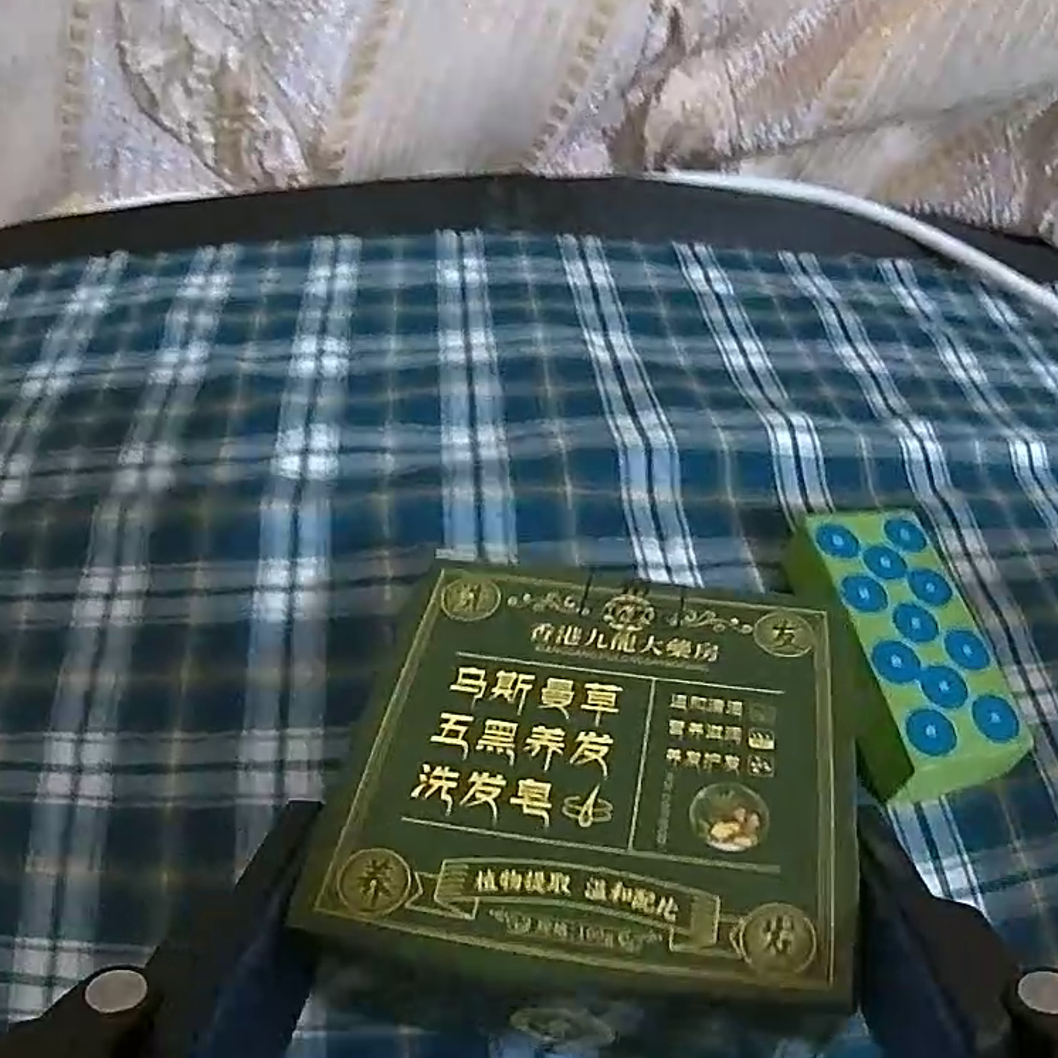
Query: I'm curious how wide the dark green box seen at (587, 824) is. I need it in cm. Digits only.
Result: 6
